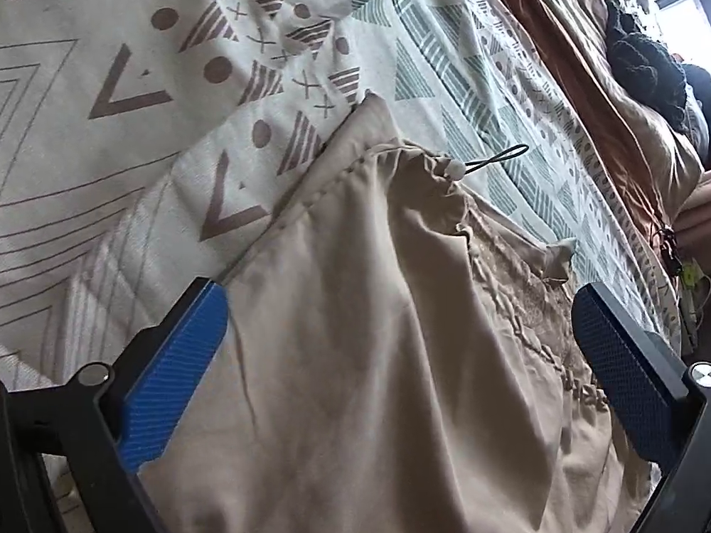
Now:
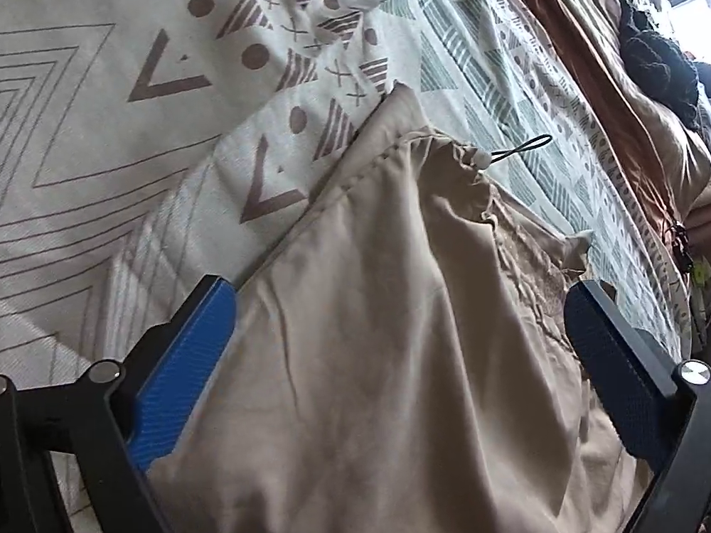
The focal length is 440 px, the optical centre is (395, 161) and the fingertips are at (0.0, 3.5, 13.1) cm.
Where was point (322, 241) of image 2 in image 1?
[281, 259]
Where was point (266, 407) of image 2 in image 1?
[223, 428]
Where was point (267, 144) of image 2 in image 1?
[228, 160]
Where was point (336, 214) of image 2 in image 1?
[296, 231]
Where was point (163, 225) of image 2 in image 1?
[120, 245]
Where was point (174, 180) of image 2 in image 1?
[131, 199]
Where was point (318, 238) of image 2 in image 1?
[277, 257]
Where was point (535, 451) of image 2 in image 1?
[511, 466]
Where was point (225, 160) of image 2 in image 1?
[184, 177]
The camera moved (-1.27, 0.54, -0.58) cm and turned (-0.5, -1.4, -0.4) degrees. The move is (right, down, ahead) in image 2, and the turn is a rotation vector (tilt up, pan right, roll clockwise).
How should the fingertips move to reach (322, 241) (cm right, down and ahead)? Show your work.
Same point in image 1: (281, 259)
Lens distortion: too large to triangulate
Depth by eye: about 19.8 cm
Right of the camera: about -3.4 cm
Down from the camera: about 3.7 cm
Offset = (right, down, depth) - fingertips = (-3.4, 3.7, 19.8) - (0.0, 3.5, 13.1) = (-3.4, 0.2, 6.7) cm
Is that point where the fingertips would close? no
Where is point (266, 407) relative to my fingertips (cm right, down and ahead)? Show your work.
Same point in image 1: (223, 428)
Lens distortion: too large to triangulate
Depth by eye: about 14.2 cm
Right of the camera: about -4.9 cm
Down from the camera: about 9.3 cm
Offset = (right, down, depth) - fingertips = (-4.9, 9.3, 14.2) - (0.0, 3.5, 13.1) = (-4.9, 5.8, 1.1) cm
Is that point where the fingertips would close? no
